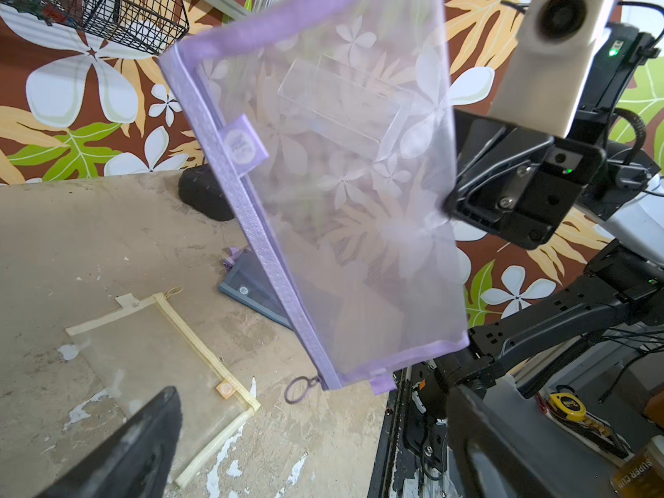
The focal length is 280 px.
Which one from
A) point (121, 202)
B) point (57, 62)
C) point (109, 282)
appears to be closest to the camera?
point (109, 282)

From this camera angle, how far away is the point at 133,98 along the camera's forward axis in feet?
1.808

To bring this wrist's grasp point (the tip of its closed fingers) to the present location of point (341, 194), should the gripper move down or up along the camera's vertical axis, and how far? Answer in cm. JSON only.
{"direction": "up", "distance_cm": 7.7}

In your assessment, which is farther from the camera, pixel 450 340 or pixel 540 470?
pixel 450 340

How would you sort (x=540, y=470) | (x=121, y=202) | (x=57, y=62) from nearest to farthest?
(x=540, y=470) < (x=57, y=62) < (x=121, y=202)

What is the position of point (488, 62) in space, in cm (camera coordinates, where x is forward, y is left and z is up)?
(58.7, -31.6, 35.7)

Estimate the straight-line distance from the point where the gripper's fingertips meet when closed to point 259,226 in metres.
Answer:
0.089

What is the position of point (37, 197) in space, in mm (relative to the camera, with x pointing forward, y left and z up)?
(438, 498, 81)

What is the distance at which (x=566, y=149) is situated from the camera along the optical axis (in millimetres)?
185

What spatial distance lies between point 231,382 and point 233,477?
0.102 m

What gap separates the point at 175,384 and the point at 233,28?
364 mm

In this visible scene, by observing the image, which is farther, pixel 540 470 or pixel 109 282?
pixel 109 282

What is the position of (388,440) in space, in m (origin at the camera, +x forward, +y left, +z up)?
(0.435, -0.085, -0.273)

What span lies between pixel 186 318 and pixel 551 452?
2.451ft

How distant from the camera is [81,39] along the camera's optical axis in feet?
1.407

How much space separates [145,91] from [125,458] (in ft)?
2.328

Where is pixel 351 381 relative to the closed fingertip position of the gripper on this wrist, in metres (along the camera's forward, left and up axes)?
(0.108, -0.020, -0.040)

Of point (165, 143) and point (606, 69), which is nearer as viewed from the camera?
point (606, 69)

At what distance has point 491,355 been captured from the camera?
437mm

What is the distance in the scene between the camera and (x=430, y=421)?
49.3 cm

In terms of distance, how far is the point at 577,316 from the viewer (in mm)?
418

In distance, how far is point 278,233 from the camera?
0.505 ft

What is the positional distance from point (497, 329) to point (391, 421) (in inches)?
8.58

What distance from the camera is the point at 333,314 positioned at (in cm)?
18.0

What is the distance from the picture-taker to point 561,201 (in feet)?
0.634

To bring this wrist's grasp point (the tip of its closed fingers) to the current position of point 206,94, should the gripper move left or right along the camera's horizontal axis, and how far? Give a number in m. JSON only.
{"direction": "left", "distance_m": 0.051}

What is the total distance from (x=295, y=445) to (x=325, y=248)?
0.309 m
